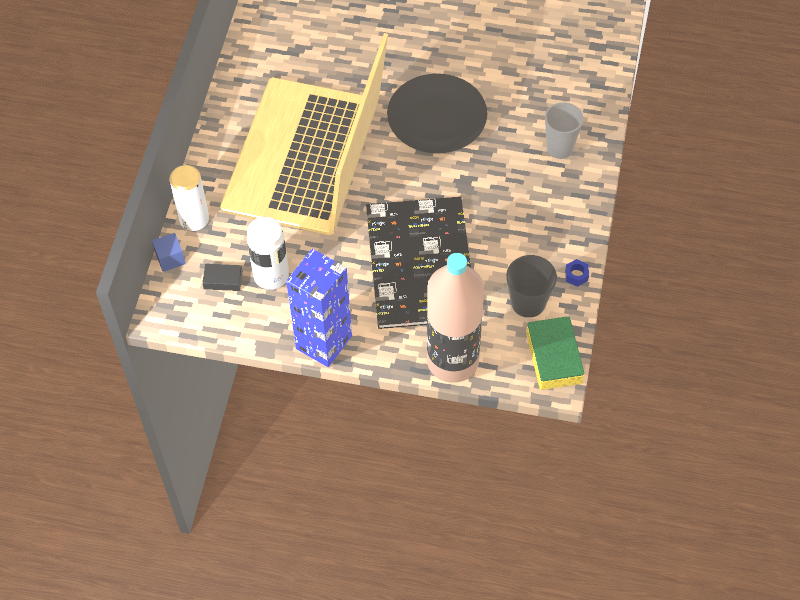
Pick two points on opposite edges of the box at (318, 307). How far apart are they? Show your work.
Physical size ≈ 9.8 cm
Edge pixels: (290, 310), (349, 305)
Apparent size = √((349 - 290)² + (310 - 305)²) = 59 px
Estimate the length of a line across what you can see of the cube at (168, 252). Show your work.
Physical size ≈ 5.7 cm
Edge pixels: (163, 236), (174, 267)
Apparent size = √((174 - 163)² + (267 - 236)²) = 33 px
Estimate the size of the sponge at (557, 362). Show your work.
Physical size ≈ 11.9 cm
Edge pixels: (547, 319), (563, 386)
Apparent size = √((563 - 547)² + (386 - 319)²) = 69 px
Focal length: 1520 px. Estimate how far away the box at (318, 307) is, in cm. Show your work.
Distance = focal length · physical size / apparent size = 1520 · 9.8 / 59 = 252.5 cm
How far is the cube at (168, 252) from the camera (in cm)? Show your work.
Distance = focal length · physical size / apparent size = 1520 · 5.7 / 33 = 262.5 cm
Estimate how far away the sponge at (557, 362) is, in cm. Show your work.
Distance = focal length · physical size / apparent size = 1520 · 11.9 / 69 = 262.1 cm
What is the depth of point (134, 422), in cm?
347.4
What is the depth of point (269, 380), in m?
3.525
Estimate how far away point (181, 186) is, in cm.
259.2
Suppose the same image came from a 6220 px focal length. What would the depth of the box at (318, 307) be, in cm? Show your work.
Distance = focal length · physical size / apparent size = 6220 · 9.8 / 59 = 1033.2 cm
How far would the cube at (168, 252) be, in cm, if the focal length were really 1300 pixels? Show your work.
Distance = focal length · physical size / apparent size = 1300 · 5.7 / 33 = 224.5 cm
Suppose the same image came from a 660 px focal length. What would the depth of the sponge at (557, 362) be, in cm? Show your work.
Distance = focal length · physical size / apparent size = 660 · 11.9 / 69 = 113.8 cm
